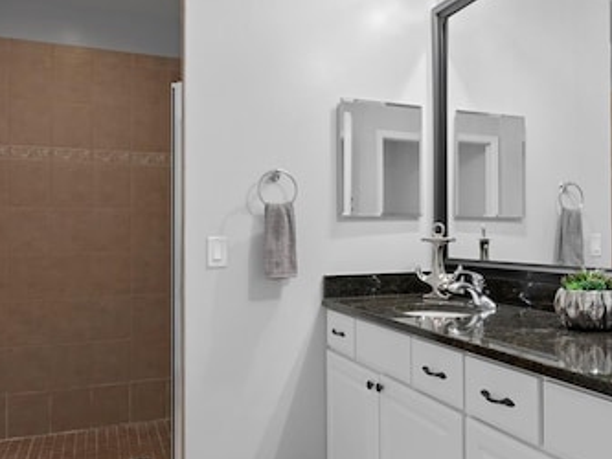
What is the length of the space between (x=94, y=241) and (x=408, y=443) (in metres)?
2.54

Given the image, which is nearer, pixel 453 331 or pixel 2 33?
pixel 453 331

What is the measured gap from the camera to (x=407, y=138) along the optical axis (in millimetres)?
2845

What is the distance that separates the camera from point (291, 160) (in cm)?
269

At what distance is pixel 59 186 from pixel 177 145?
146cm

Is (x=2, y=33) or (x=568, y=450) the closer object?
(x=568, y=450)

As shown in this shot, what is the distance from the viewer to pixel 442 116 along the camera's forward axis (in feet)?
9.32

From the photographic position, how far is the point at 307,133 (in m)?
2.72

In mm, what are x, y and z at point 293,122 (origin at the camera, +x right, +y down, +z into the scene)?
(-46, -461, 2697)

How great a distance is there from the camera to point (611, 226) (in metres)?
1.97

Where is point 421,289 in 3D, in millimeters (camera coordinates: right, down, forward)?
(547, 281, 2853)

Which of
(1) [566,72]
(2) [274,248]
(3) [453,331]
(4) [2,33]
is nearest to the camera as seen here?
(3) [453,331]

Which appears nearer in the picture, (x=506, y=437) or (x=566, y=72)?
(x=506, y=437)

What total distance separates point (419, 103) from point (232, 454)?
5.77ft

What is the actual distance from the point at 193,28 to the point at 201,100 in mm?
287

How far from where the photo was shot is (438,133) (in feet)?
9.38

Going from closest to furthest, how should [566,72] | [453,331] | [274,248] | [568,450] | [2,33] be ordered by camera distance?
[568,450] < [453,331] < [566,72] < [274,248] < [2,33]

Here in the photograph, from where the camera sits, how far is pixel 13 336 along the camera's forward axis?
12.1 ft

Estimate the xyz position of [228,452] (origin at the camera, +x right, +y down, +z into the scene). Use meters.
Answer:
(-0.31, 0.92, 2.60)

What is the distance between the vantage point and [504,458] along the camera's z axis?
1.46 m

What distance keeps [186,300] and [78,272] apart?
59.1 inches

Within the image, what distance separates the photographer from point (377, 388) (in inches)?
84.9

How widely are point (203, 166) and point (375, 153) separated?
2.50 feet
